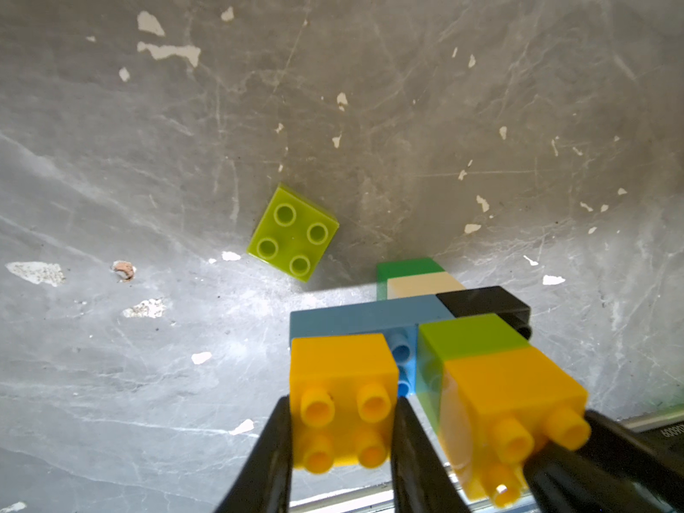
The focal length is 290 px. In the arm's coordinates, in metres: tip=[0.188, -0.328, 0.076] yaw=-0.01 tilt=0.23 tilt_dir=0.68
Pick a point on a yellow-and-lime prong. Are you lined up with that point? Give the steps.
Yellow-and-lime prong: at (502, 379)
Where the gripper would land: (336, 416)
Offset right in the image: about 0.045 m
Offset up in the image: about 0.020 m
Image right, in the arm's axes = (cos(yaw), sin(yaw)) = (cos(-0.01), sin(-0.01)) = (1.000, -0.010)
Image up, in the arm's axes = (-sin(yaw), cos(yaw)) = (0.010, 1.000)
Move = offset right * image right + offset up * image up = 0.045 * (1.000, -0.010) + 0.020 * (0.010, 1.000) = (0.045, 0.020) m
Goal = tip + move = (0.188, -0.328) + (0.045, 0.020) = (0.233, -0.308) m
Distance to move = sqrt(0.045^2 + 0.020^2) = 0.049 m
Lined up (within 0.02 m)? 0.049 >= 0.02, so no
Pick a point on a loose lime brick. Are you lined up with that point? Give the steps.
Loose lime brick: at (292, 232)
Where the gripper would land: (336, 416)
Offset right in the image: about -0.009 m
Offset up in the image: about 0.046 m
Image right, in the arm's axes = (cos(yaw), sin(yaw)) = (cos(-0.01), sin(-0.01)) = (1.000, -0.010)
Image up, in the arm's axes = (-sin(yaw), cos(yaw)) = (0.010, 1.000)
Move = offset right * image right + offset up * image up = -0.009 * (1.000, -0.010) + 0.046 * (0.010, 1.000) = (-0.009, 0.046) m
Goal = tip + move = (0.188, -0.328) + (-0.009, 0.046) = (0.179, -0.282) m
Distance to move = sqrt((-0.009)^2 + 0.046^2) = 0.047 m
Lined up (within 0.02 m)? 0.047 >= 0.02, so no
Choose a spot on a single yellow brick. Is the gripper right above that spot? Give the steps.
Single yellow brick: at (341, 357)
Where the gripper would land: (336, 416)
Offset right in the image: about 0.002 m
Offset up in the image: about 0.021 m
Image right, in the arm's axes = (cos(yaw), sin(yaw)) = (cos(-0.01), sin(-0.01)) = (1.000, -0.010)
Image up, in the arm's axes = (-sin(yaw), cos(yaw)) = (0.010, 1.000)
Move = offset right * image right + offset up * image up = 0.002 * (1.000, -0.010) + 0.021 * (0.010, 1.000) = (0.002, 0.021) m
Goal = tip + move = (0.188, -0.328) + (0.002, 0.021) = (0.190, -0.307) m
Distance to move = sqrt(0.002^2 + 0.021^2) = 0.021 m
Lined up (within 0.02 m)? 0.021 >= 0.02, so no
